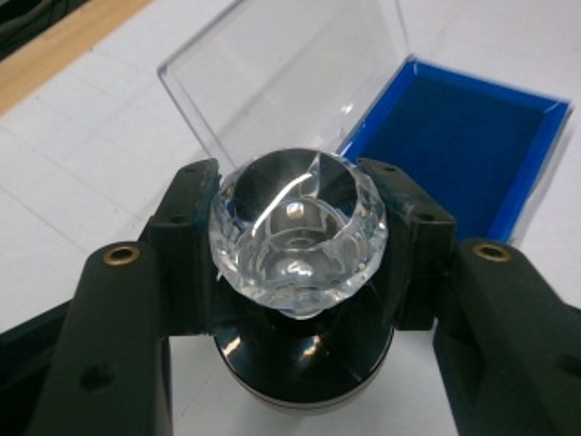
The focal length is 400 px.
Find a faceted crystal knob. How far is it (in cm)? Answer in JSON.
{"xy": [296, 229], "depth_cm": 9.0}
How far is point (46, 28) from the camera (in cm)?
159.9
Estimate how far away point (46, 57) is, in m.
0.335
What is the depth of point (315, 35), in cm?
27.4
